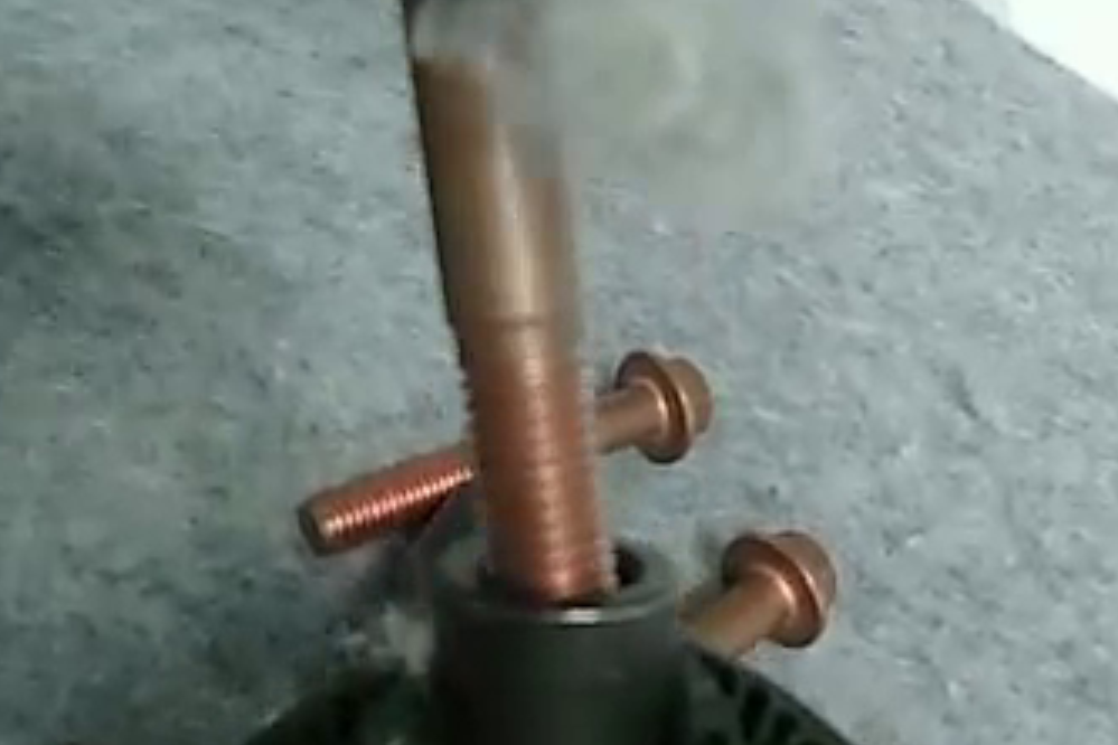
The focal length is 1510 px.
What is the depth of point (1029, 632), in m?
0.27
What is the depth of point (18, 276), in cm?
24.5
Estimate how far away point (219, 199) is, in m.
0.28
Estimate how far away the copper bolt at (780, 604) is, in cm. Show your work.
True span ≈ 1.8 cm
Endpoints: (724, 575), (825, 628)
Span in the image = √((825 − 724)² + (628 − 575)²) = 114 px
Depth = focal length × true span ÷ span in the image = 1510 × 1.8 ÷ 114 = 23.8 cm
